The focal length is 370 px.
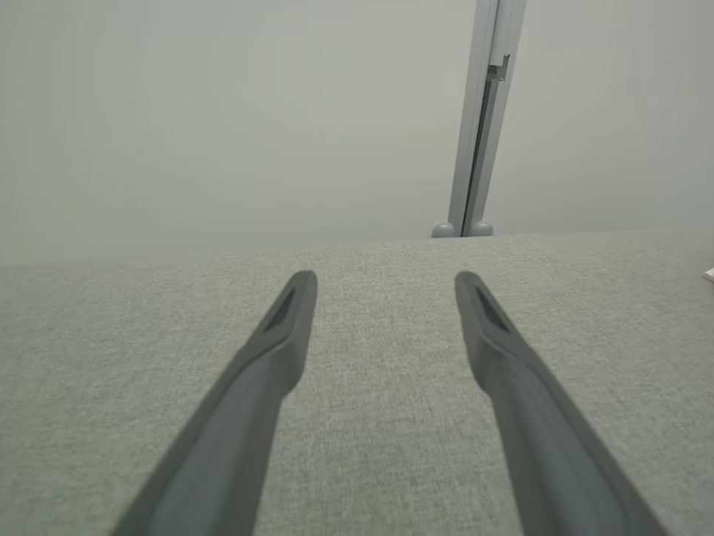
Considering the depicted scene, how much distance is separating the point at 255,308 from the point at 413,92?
40.9 centimetres

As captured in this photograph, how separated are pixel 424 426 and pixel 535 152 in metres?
0.548

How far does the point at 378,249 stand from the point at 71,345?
20.8 cm

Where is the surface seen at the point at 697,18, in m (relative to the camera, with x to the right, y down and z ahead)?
(0.504, -0.372, 0.458)

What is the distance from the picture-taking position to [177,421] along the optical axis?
166 mm

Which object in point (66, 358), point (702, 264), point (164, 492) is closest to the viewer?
point (164, 492)

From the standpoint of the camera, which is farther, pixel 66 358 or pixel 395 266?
pixel 395 266

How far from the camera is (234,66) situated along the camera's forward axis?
18.82 inches

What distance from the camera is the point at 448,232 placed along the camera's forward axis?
623 millimetres

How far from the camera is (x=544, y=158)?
56.7cm

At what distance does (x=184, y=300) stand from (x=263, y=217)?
0.363 metres

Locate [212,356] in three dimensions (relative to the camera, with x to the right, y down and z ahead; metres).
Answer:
(-0.075, 0.046, 0.199)

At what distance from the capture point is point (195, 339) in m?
0.213

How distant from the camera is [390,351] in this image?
0.637ft

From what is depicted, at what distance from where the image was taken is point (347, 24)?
0.456 metres

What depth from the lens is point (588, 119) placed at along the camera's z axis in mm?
535

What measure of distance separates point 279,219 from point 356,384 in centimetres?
45.9

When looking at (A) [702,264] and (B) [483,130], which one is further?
(B) [483,130]

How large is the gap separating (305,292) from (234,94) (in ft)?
1.607

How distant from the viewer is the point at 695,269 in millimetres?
258

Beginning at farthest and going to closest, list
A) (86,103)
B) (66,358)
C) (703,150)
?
1. (703,150)
2. (86,103)
3. (66,358)

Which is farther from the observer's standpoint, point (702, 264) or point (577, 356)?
point (702, 264)

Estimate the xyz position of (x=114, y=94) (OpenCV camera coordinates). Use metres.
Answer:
(-0.314, -0.226, 0.491)
